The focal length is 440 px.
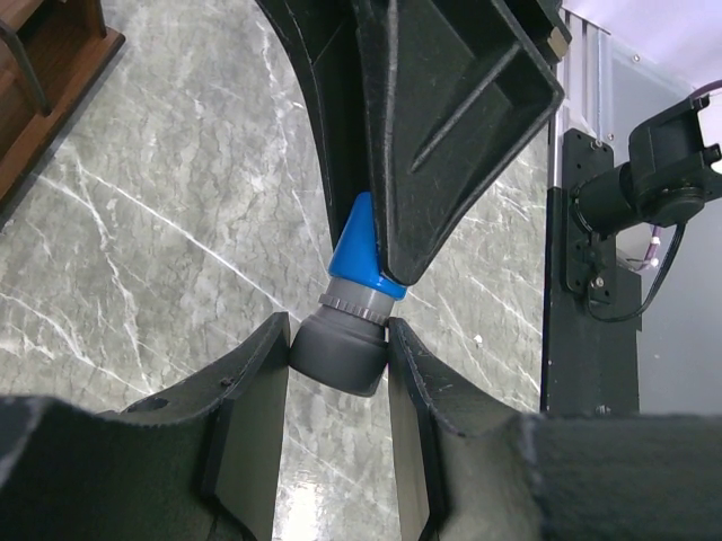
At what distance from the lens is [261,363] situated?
0.099m

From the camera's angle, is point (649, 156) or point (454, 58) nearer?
point (454, 58)

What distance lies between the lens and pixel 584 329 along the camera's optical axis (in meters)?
0.442

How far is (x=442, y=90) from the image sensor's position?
0.134 m

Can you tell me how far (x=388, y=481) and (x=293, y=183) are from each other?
0.816 feet

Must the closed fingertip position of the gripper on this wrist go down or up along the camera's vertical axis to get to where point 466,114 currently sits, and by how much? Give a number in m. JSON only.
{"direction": "up", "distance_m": 0.068}

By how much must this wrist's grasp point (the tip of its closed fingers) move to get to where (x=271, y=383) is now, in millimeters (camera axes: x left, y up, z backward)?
(16, -9, 42)

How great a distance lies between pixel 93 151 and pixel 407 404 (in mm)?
326

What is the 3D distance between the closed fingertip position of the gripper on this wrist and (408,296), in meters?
0.237

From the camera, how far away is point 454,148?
13.9 centimetres

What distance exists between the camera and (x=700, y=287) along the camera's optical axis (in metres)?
0.533

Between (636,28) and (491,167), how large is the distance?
2.046ft

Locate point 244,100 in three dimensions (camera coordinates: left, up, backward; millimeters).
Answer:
(97, 146, -371)

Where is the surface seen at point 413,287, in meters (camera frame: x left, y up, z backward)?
(-0.047, -0.013, -0.386)

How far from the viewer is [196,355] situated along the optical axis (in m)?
0.308

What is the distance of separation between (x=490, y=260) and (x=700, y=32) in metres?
0.469

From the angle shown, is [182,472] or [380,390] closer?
[182,472]

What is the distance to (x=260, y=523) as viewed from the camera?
9.6 cm

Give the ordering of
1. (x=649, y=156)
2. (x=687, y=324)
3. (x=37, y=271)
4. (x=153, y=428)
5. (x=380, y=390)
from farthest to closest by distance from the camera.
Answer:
(x=687, y=324), (x=649, y=156), (x=380, y=390), (x=37, y=271), (x=153, y=428)

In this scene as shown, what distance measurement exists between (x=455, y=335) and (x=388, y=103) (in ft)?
0.964

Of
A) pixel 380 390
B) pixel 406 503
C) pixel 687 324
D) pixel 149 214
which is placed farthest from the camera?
pixel 687 324

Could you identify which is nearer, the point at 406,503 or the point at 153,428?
the point at 153,428

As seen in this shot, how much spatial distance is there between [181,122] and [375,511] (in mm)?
333

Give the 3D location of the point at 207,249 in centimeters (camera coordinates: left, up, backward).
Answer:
(11.4, 1.8, -32.9)

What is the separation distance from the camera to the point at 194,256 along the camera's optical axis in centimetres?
32.4

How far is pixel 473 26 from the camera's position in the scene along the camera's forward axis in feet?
0.424

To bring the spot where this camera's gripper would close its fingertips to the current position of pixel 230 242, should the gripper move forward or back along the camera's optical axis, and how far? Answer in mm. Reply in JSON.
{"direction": "forward", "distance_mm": 187}
